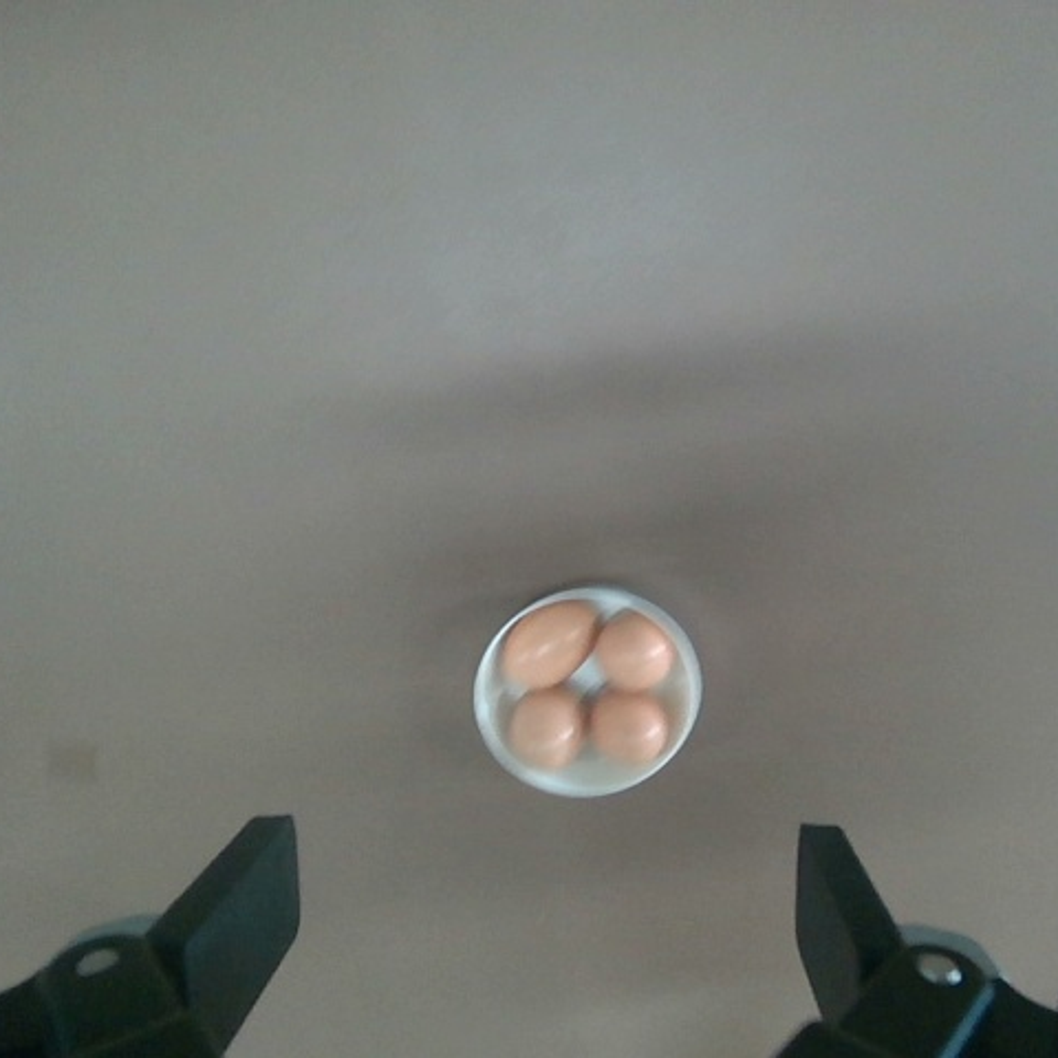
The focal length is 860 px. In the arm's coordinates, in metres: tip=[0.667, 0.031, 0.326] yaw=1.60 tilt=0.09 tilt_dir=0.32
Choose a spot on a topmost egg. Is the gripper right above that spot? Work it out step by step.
Topmost egg: pixel (549, 640)
Where the gripper would land: (570, 520)
Offset right in the image ≈ -0.012 m
Offset up in the image ≈ -0.060 m
Image right, in the arm's axes = (cos(yaw), sin(yaw)) = (cos(1.60), sin(1.60)) = (-0.029, 1.000)
Image up, in the arm's axes = (-sin(yaw), cos(yaw)) = (-1.000, -0.029)
Move = offset right · image right + offset up · image up = -0.012 · (-0.029, 1.000) + (-0.060) · (-1.000, -0.029) = (0.060, -0.010) m
New position = tip + move = (0.667, 0.031) + (0.060, -0.010) = (0.727, 0.021) m
Distance to move = √(0.060² + (-0.010)²) = 0.061 m
Lined up (within 0.02 m)? 0.061 ≥ 0.02, so no
